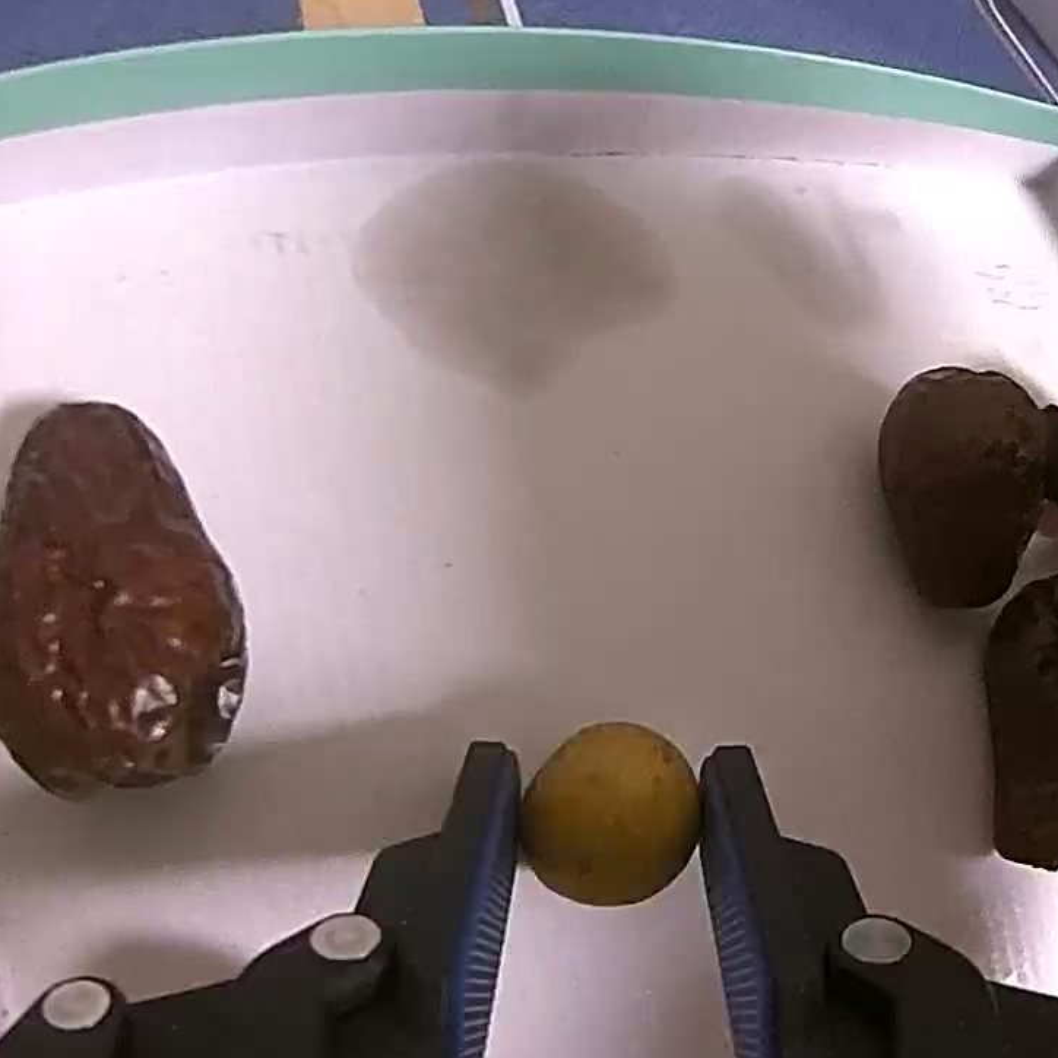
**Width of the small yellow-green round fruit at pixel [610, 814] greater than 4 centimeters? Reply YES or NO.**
NO

